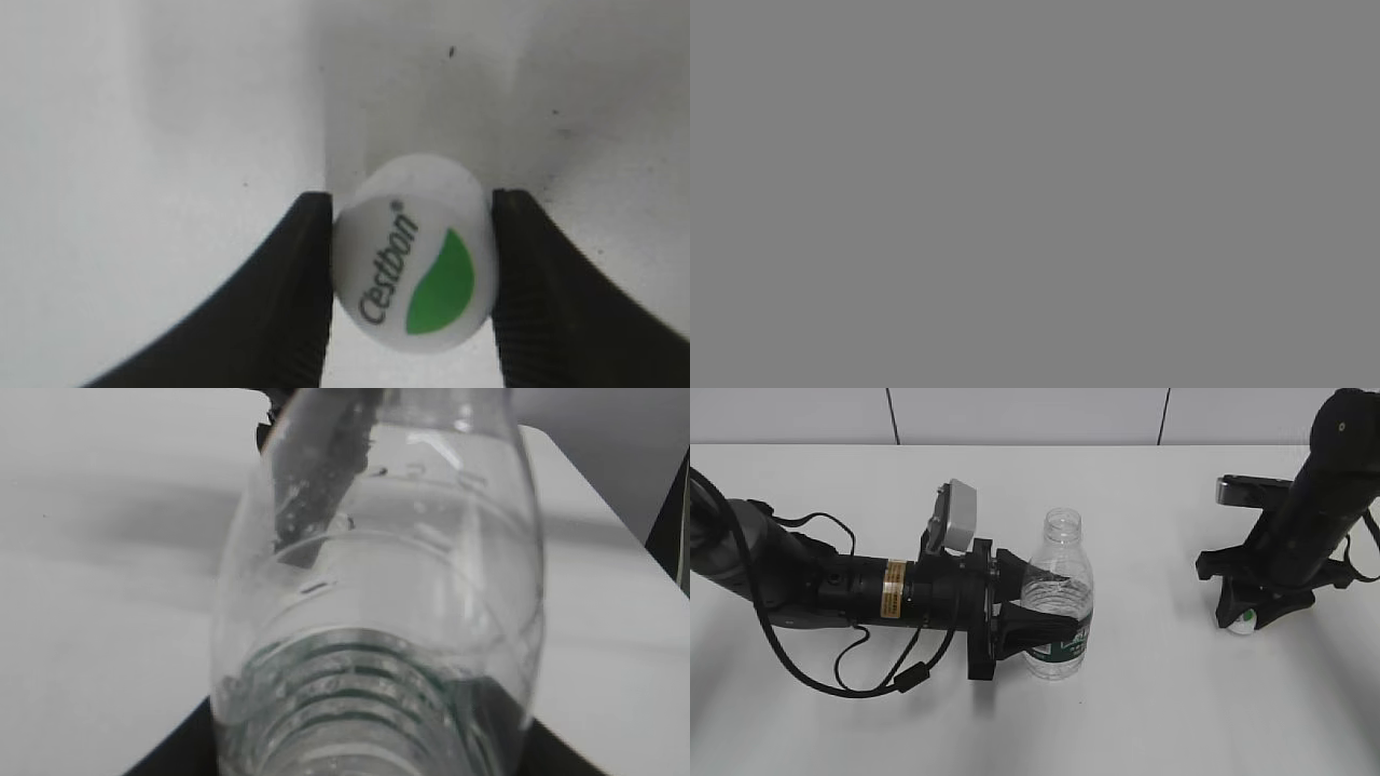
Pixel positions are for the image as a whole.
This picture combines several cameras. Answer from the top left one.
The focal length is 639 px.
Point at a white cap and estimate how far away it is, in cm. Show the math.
Location: (415, 270)
Opposite edges: (415, 155), (415, 353)
Apparent size = 353 - 155 = 198 px
Real size ≈ 3.5 cm
Distance = focal length * real size / apparent size = 639 * 3.5 / 198 = 11.3 cm
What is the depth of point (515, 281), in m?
0.10
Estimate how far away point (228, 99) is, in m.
0.13
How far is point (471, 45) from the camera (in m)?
0.12
